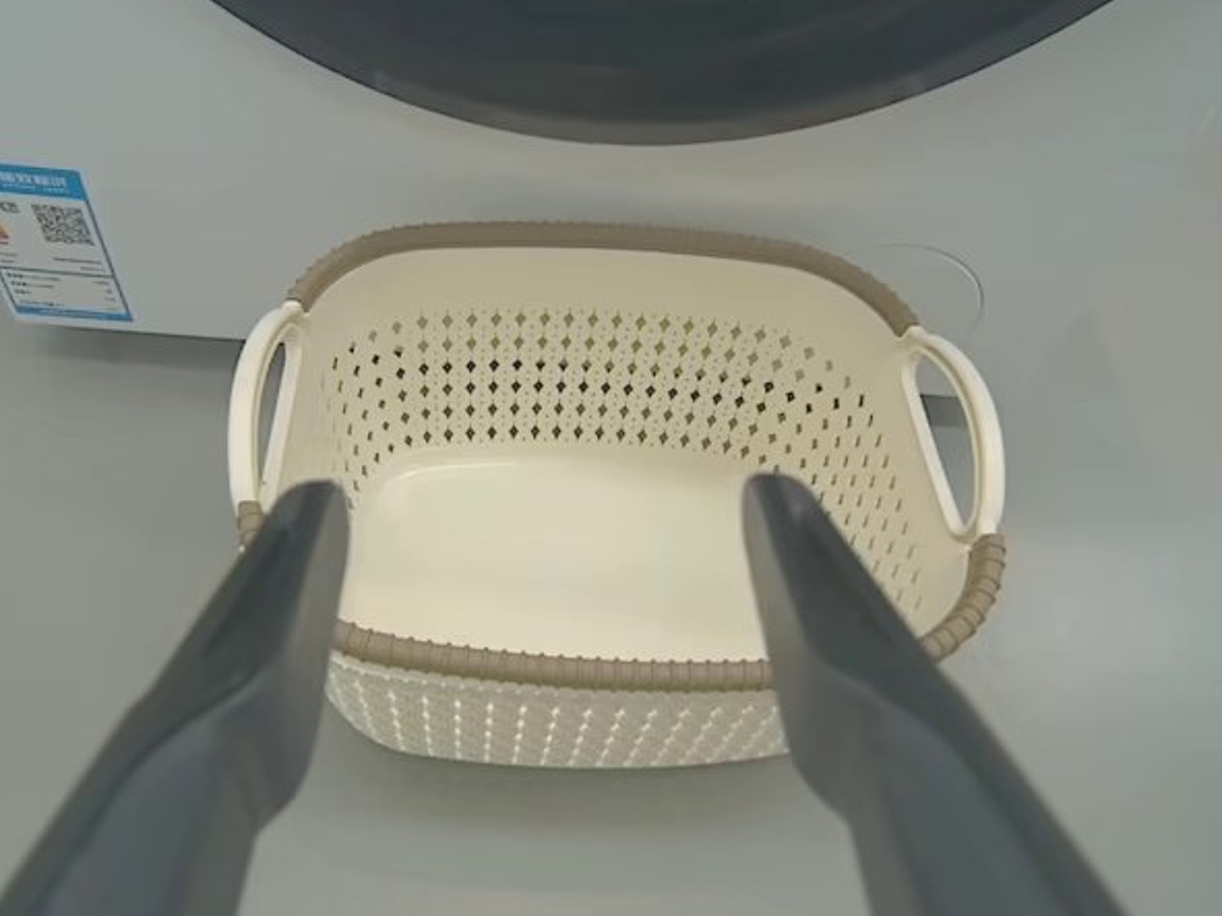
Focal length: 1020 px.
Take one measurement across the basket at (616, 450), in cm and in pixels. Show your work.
True size ≈ 19.3 cm
Endpoints: (616, 228), (616, 766)
Size in the image = 766 − 228 = 538 px
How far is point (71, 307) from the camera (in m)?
0.450
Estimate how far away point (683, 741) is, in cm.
34.1
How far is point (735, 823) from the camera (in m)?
0.375
